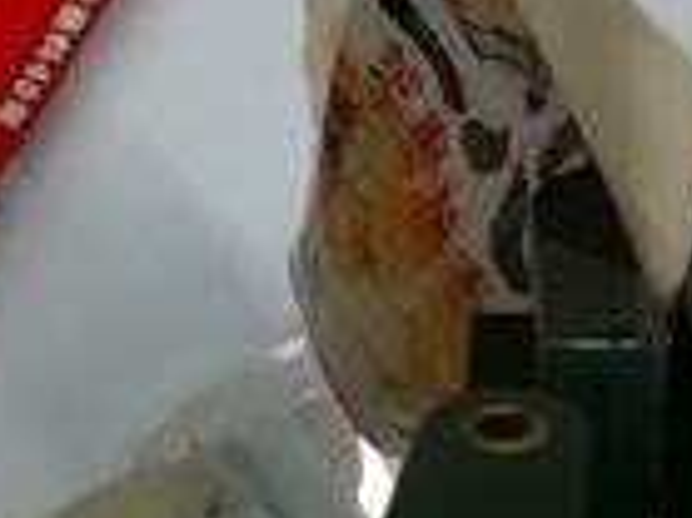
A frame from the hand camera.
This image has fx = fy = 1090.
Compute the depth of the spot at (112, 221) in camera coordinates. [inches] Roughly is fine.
About 12 in.

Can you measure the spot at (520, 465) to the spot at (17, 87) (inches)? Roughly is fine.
About 10 in.

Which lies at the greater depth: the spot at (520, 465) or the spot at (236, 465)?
The spot at (236, 465).

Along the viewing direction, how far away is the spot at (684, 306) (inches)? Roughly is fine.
About 3 in.

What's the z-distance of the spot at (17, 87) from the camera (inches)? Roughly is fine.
About 11 in.

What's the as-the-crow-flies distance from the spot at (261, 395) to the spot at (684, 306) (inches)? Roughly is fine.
About 8 in.

